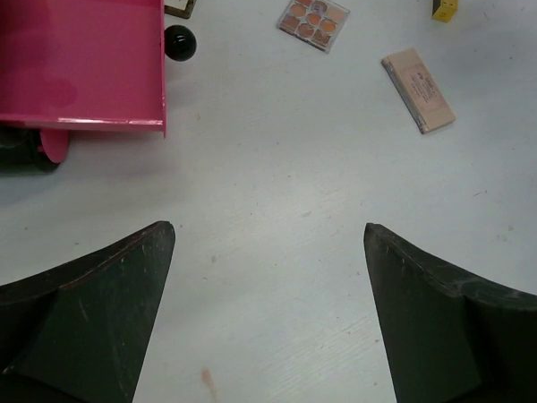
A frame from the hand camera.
How far in front of the end effector tip, along its axis, is the round black knob located at (180, 39)? Roughly is fine. Say it as you would aloud.

Twenty-one centimetres

How far are you from the pink rectangular palette located at (315, 20)? Measure from the fingertips. Roughly is fine. Say it as you would aloud.

Thirty-six centimetres

Does the round black knob located at (180, 39) appear on the left or right relative to the tool tip?

Left

